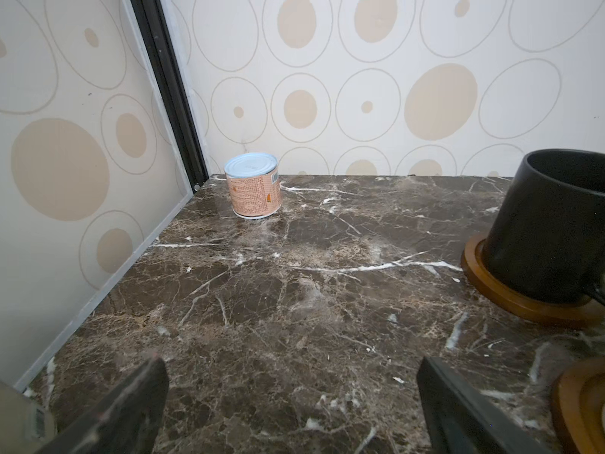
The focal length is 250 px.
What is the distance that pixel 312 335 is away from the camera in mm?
220

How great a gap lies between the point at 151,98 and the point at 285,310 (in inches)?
15.34

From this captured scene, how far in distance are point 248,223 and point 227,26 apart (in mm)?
286

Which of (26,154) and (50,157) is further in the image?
(50,157)

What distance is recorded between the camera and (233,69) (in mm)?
415

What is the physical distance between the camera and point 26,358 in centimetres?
23.4

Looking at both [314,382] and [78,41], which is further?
[78,41]

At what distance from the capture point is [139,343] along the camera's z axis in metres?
0.219

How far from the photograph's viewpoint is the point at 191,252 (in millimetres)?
309

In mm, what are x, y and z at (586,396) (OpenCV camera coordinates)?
(180, 101, 168)

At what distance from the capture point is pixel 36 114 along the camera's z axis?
246 mm

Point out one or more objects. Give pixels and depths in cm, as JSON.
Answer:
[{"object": "turned brown wooden disc", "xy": [523, 299], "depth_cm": 22.5}]

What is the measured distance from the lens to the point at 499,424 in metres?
0.066

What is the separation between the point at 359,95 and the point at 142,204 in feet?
1.249

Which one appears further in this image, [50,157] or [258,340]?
[50,157]

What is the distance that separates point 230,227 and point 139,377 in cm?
27.6

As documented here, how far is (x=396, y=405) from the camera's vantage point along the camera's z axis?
6.98 inches

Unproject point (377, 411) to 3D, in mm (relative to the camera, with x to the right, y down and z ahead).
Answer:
(51, 117, 175)
